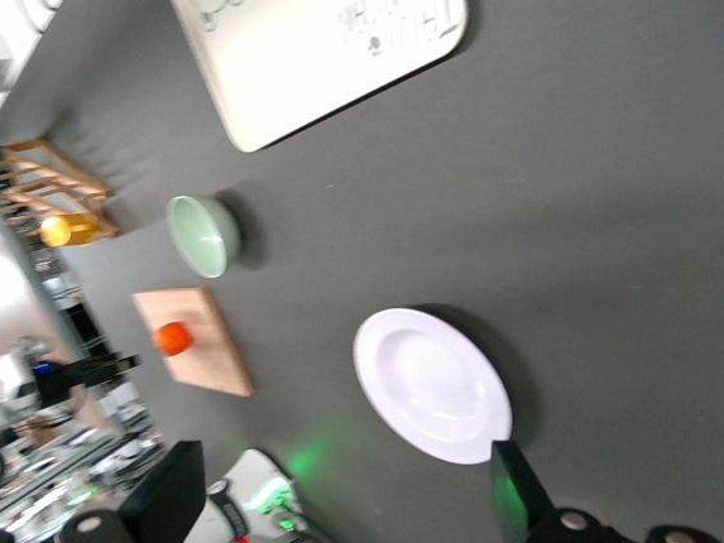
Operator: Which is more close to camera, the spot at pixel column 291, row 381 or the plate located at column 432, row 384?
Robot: the plate located at column 432, row 384
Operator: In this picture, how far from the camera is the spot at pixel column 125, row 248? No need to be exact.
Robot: approximately 110 centimetres
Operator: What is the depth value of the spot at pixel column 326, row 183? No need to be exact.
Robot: approximately 60 centimetres
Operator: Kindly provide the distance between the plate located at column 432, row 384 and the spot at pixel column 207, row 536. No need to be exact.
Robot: approximately 64 centimetres
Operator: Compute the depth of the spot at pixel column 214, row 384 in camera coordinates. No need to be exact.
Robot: approximately 107 centimetres
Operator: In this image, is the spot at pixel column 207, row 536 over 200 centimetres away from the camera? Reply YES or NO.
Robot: NO
